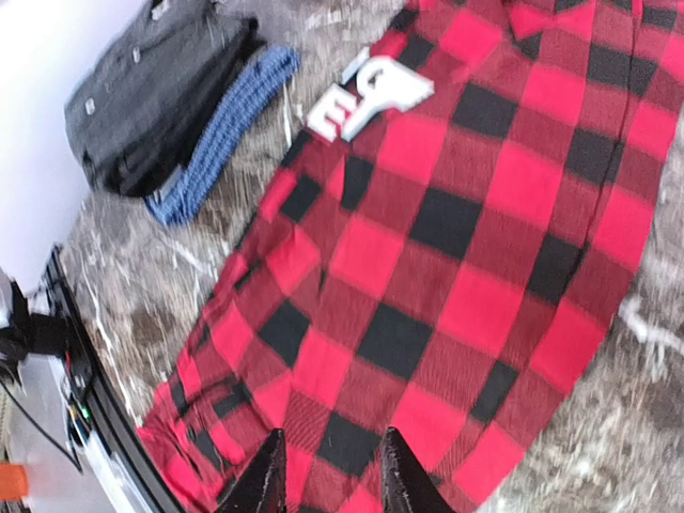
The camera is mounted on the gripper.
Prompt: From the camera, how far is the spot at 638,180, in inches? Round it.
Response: 6 inches.

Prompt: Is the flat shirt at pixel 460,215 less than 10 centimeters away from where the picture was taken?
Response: Nope.

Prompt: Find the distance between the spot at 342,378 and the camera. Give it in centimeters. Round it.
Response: 22 centimeters.

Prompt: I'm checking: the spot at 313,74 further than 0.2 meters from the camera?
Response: Yep.

